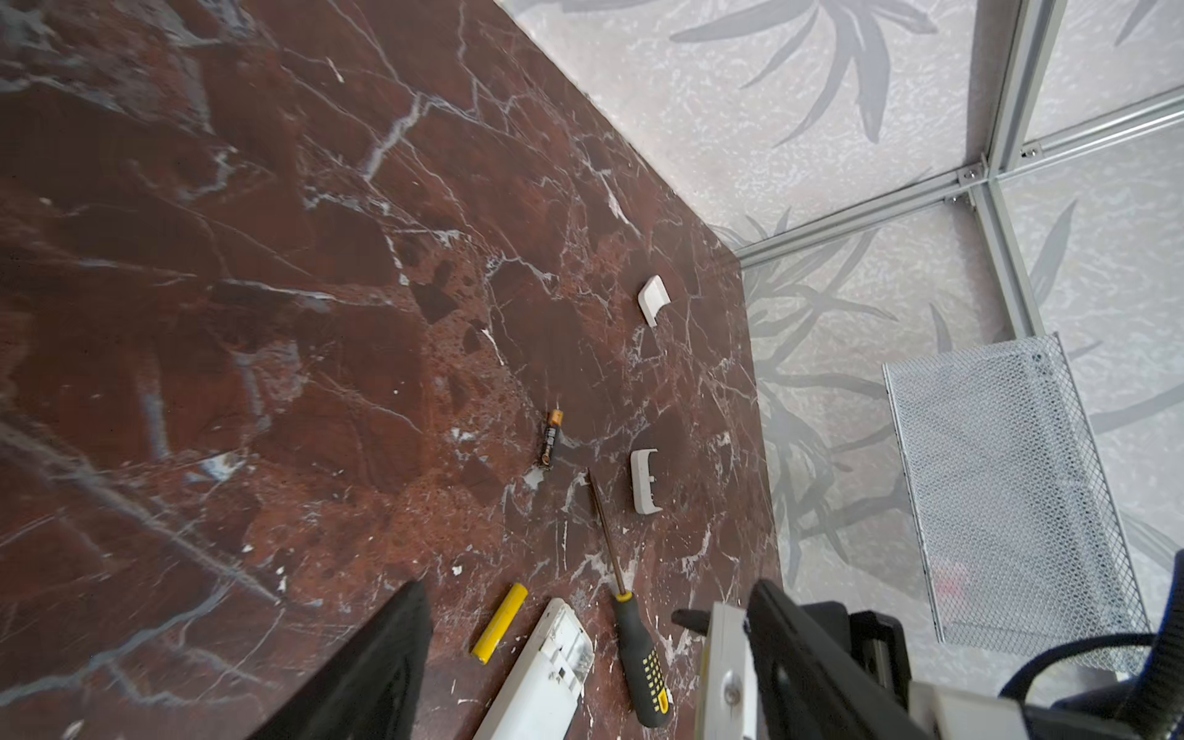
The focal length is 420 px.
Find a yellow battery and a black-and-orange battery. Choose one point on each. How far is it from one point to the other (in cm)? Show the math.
Yellow battery: pixel (495, 630), depth ~ 24.1 cm
Black-and-orange battery: pixel (557, 414), depth ~ 31.5 cm
Gap across the image ~ 11.3 cm
Depth gap = 31.5 - 24.1 = 7.4 cm
Total distance = sqrt(gap across the image**2 + depth gap**2) = sqrt(11.3**2 + 7.4**2) = 13.5 cm
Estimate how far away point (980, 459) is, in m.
0.564
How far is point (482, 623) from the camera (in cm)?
24.4
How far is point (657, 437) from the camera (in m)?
0.442
